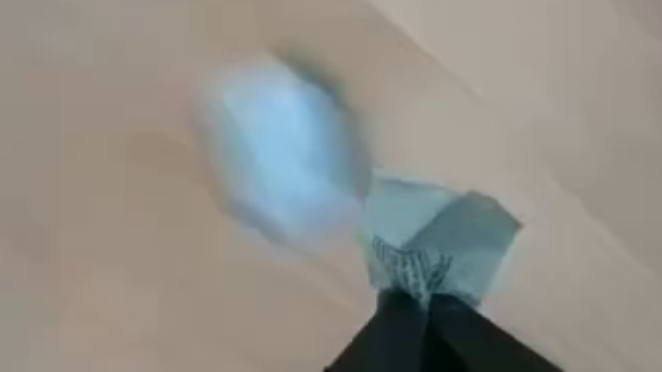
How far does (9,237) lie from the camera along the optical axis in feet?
0.747

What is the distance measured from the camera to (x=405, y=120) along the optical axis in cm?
19.3

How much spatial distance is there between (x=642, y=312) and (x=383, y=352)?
104mm

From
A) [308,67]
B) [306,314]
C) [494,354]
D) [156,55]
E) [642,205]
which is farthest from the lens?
[156,55]

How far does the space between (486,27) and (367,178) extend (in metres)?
0.057

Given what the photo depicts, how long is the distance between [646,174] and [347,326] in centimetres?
8.9

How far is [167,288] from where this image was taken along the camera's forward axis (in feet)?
0.662

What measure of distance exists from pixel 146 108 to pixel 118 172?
24 mm

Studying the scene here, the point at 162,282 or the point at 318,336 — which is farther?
the point at 162,282

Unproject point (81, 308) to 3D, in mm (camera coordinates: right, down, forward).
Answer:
(-79, 39, 210)

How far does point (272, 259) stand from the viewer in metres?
0.193

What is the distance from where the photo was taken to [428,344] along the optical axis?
8.8cm

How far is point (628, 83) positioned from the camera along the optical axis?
17.5 centimetres

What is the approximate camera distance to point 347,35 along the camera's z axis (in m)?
0.208

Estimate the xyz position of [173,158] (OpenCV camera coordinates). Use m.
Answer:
(-0.051, -0.009, 0.215)

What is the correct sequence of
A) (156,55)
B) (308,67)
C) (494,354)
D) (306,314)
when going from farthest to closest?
(156,55), (308,67), (306,314), (494,354)

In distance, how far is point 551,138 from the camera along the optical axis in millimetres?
177

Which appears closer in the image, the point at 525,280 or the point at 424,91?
the point at 525,280

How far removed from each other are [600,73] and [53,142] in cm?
18.0

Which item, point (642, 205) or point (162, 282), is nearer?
point (642, 205)

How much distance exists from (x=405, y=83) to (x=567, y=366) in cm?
9.2

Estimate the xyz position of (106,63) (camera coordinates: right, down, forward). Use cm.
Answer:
(-7.9, -4.3, 23.7)

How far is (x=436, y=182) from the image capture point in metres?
0.184
